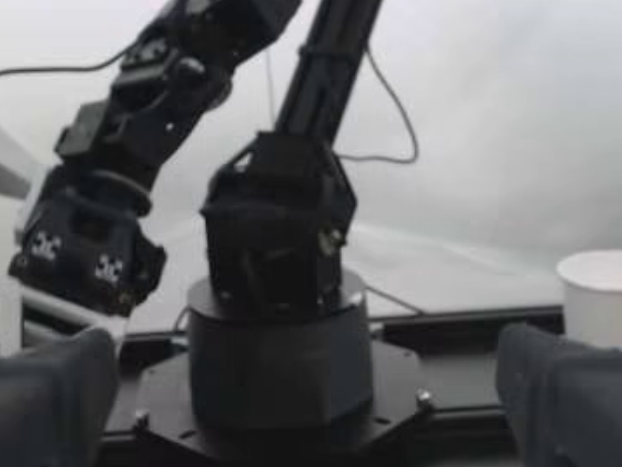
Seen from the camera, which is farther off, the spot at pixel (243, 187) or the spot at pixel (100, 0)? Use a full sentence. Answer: Checking the spot at pixel (243, 187) against the spot at pixel (100, 0), the farther from the camera turns out to be the spot at pixel (100, 0).
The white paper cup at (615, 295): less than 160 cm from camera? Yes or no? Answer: yes
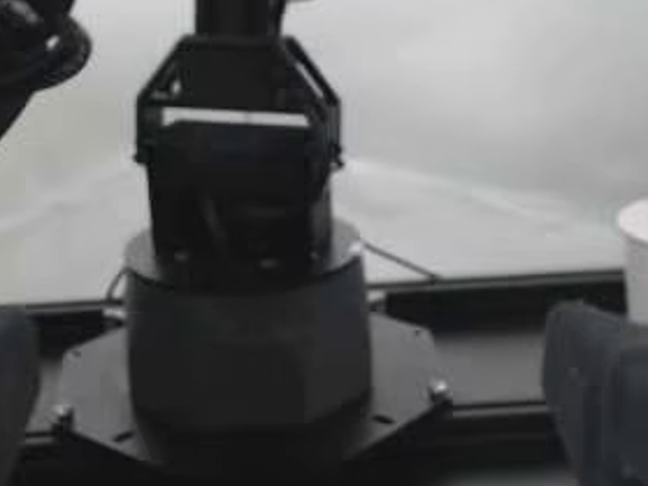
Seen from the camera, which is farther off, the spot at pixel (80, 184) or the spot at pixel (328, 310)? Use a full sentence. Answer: Checking the spot at pixel (80, 184) against the spot at pixel (328, 310), the farther from the camera turns out to be the spot at pixel (80, 184).
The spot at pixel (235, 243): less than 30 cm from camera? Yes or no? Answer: no
